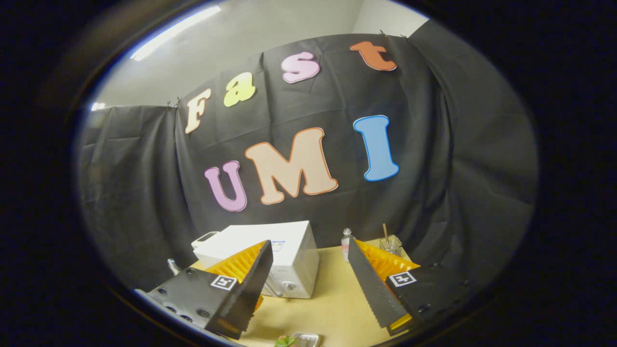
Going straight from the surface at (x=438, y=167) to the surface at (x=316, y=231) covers 70.4 centimetres.
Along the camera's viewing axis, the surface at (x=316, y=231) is 72.1 centimetres out.
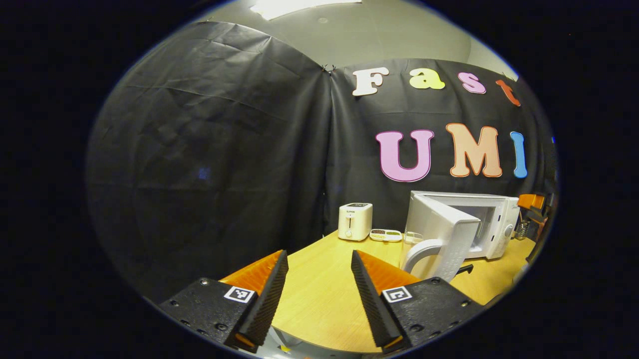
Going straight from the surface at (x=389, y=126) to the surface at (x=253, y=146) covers 67.2 centimetres.
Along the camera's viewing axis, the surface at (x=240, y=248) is 50.8 centimetres out.
